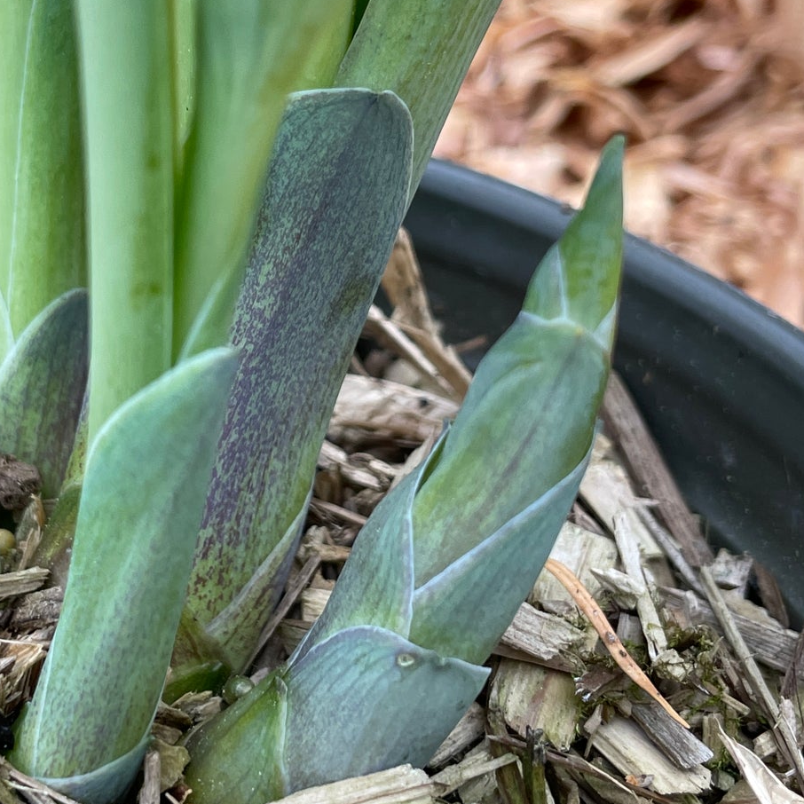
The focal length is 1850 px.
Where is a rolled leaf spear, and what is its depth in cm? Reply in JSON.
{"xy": [437, 549], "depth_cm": 17.3}
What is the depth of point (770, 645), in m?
0.221
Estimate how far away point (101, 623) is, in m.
0.166
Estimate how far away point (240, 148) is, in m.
0.149
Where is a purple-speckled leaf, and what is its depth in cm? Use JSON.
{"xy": [293, 346], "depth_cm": 18.7}
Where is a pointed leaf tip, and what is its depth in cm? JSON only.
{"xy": [587, 255], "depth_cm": 16.7}
